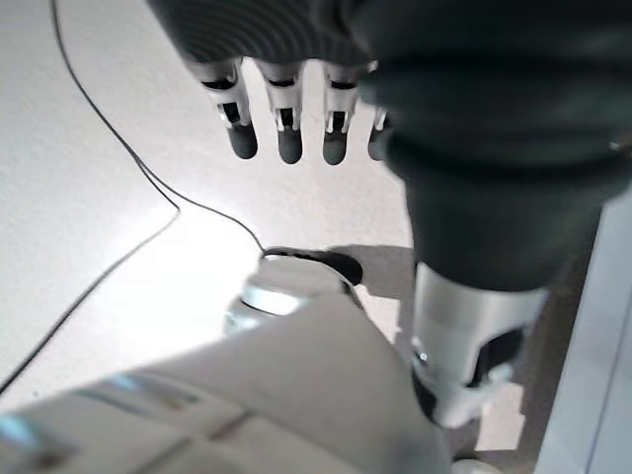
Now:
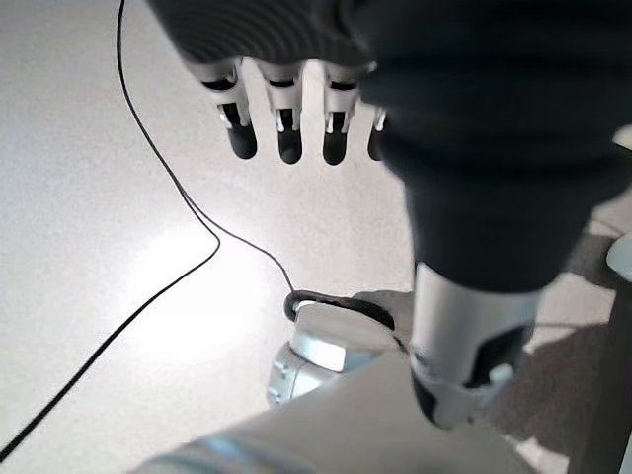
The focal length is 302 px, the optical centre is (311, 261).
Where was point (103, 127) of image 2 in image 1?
[51, 107]
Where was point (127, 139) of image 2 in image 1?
[78, 117]
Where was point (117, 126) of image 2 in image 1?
[65, 105]
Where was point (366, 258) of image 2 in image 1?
[334, 211]
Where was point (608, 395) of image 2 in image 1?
[561, 307]
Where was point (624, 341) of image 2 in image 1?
[572, 257]
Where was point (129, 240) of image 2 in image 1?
[97, 219]
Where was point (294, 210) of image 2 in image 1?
[259, 172]
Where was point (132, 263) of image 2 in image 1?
[103, 241]
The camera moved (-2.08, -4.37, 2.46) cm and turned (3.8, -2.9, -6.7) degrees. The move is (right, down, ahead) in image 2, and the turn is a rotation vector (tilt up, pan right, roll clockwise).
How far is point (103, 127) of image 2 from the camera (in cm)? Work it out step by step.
In image 1: (51, 107)
Lens distortion: small
Without the rotation = (51, 107) rotated by (-3.8, 2.9, 6.7) degrees = (101, 111)
Parallax in y = 111 - 127 = -16 px
Pixels from centre = 111 - 261 = -150 px
Depth = (focal length * move down - pixels from centre * move ahead) / parallax = (302 * (-4.37) - (-150) * 2.46) / (-16) = (-1319.74 - (-369)) / (-16) = -950.74 / (-16) = 59.4 cm
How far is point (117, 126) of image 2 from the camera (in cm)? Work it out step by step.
In image 1: (65, 105)
Lens distortion: small
Without the rotation = (65, 105) rotated by (-3.8, 2.9, 6.7) degrees = (114, 110)
Parallax in y = 110 - 126 = -16 px
Pixels from centre = 110 - 261 = -151 px
Depth = (focal length * move down - pixels from centre * move ahead) / parallax = (302 * (-4.37) - (-151) * 2.46) / (-16) = (-1319.74 - (-371.46)) / (-16) = -948.28 / (-16) = 59.3 cm
